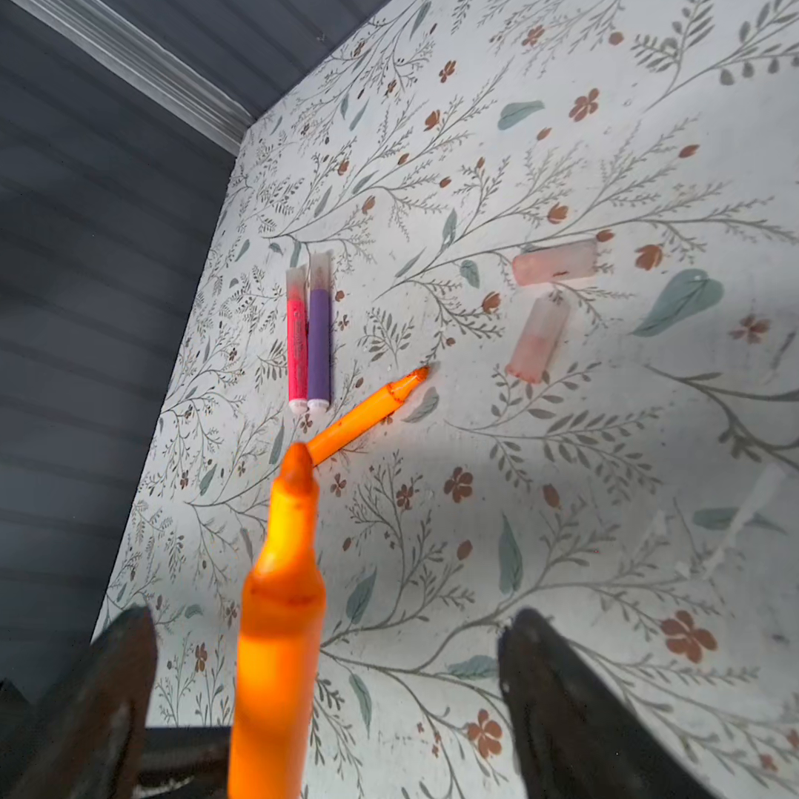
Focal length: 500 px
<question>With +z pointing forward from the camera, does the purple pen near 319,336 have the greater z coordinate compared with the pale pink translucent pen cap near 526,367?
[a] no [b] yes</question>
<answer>[b] yes</answer>
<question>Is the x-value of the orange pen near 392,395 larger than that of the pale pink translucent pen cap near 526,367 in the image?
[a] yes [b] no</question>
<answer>[b] no</answer>
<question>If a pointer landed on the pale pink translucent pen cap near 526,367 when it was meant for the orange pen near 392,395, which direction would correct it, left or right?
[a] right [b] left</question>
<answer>[b] left</answer>
